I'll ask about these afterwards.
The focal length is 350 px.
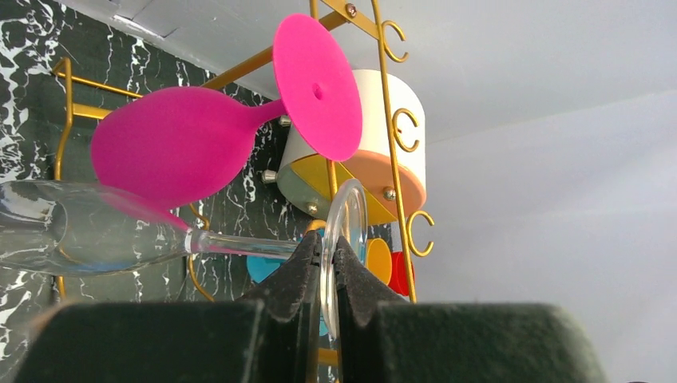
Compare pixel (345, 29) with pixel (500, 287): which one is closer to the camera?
I'd say pixel (345, 29).
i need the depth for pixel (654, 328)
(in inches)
The camera is 27.5 inches from pixel (654, 328).
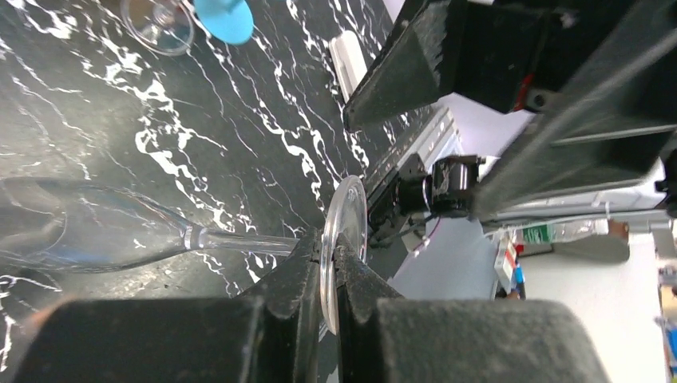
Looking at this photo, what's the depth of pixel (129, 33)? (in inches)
It's about 12.7 inches away.
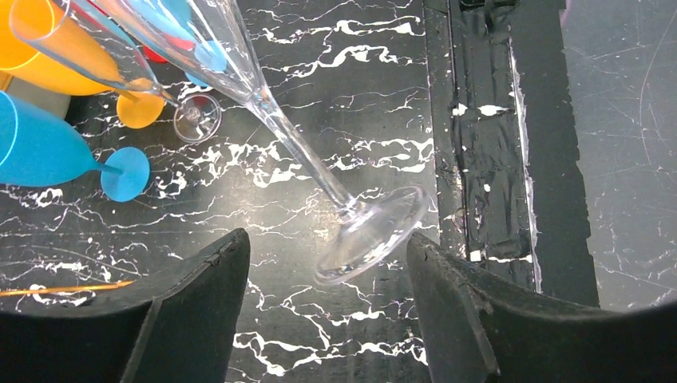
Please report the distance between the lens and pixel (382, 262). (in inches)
Estimated at 15.0 inches.
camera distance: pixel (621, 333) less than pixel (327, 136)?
yes
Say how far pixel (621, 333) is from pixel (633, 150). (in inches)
16.5 inches
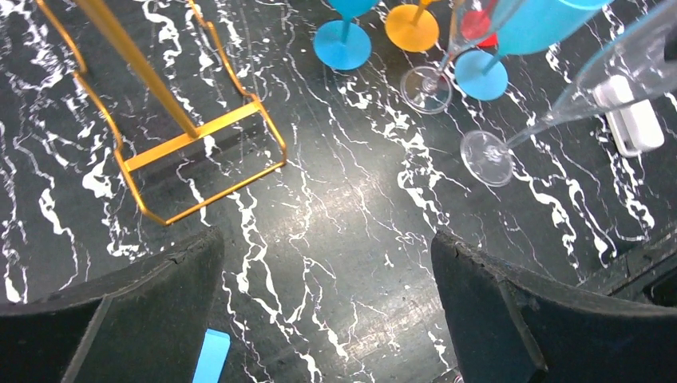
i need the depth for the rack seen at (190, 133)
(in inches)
Roughly 13.3 inches from the viewpoint.
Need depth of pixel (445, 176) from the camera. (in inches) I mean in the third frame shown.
Estimated at 15.2 inches.
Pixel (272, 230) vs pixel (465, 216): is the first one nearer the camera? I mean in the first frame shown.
yes
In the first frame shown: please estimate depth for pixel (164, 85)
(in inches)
Estimated at 18.7 inches.
